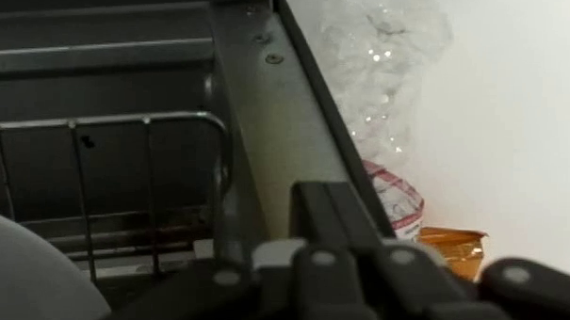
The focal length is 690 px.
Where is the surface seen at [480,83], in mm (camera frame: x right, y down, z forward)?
(94, -38, 354)

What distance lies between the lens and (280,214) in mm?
177

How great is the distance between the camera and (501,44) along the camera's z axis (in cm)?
34.3

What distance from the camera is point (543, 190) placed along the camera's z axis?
1.322 ft

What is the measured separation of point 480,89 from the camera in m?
0.356

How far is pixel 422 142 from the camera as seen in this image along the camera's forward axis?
0.367 m

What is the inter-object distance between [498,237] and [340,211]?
0.951 feet

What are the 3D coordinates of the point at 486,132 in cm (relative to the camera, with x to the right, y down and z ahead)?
(10.2, -1.5, 37.2)

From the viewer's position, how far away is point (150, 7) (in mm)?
249

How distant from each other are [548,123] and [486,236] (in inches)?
3.04

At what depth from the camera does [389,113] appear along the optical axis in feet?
1.157

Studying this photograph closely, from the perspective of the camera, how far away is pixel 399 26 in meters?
0.326

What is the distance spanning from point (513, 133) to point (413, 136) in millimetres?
54

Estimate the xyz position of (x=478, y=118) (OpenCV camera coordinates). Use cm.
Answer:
(9.7, -2.2, 36.6)

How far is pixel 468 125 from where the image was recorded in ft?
1.204
